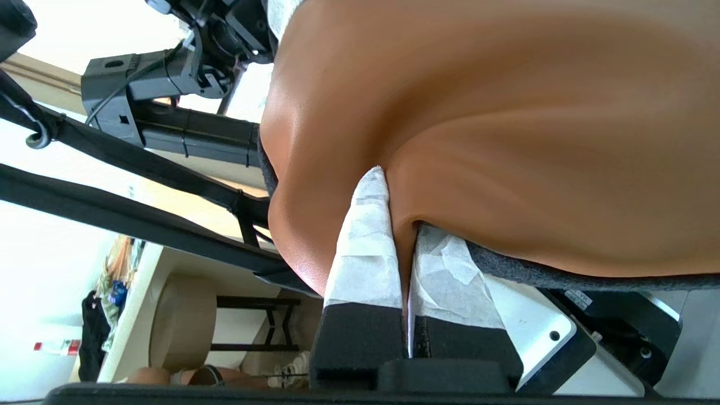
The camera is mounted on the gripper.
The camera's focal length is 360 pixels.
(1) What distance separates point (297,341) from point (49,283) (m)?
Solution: Around 1.11 m
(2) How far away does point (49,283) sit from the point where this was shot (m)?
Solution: Around 1.53 m
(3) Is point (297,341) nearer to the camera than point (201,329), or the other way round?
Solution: Point (201,329)
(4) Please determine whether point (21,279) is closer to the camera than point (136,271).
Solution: No
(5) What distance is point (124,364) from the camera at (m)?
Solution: Around 1.34 m
